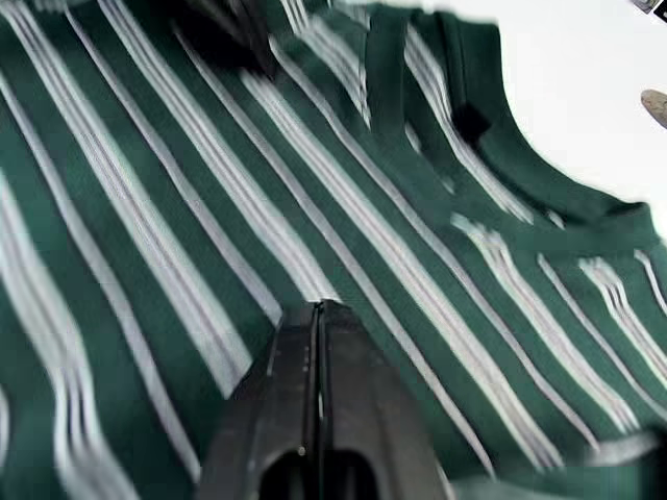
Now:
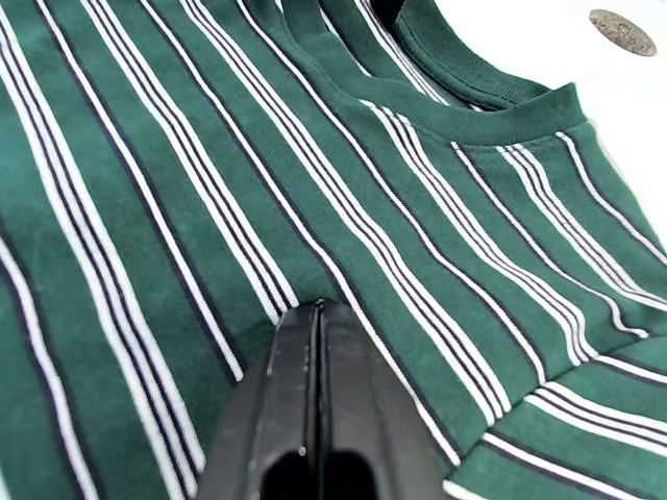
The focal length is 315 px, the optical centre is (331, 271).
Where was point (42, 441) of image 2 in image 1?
out of view
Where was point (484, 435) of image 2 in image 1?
out of view
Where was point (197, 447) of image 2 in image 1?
out of view
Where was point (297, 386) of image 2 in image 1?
on the gripper
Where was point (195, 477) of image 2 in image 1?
out of view
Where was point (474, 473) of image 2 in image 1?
out of view
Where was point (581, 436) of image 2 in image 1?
out of view
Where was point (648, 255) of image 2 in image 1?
out of view
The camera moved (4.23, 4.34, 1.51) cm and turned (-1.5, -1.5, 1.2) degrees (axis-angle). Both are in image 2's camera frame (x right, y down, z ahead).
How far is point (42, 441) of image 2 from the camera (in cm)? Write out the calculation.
In image 1: out of view, so can't triangulate
Estimated depth ≈ 8.1 cm
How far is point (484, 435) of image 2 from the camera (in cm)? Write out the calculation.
In image 1: out of view, so can't triangulate
Estimated depth ≈ 9.3 cm
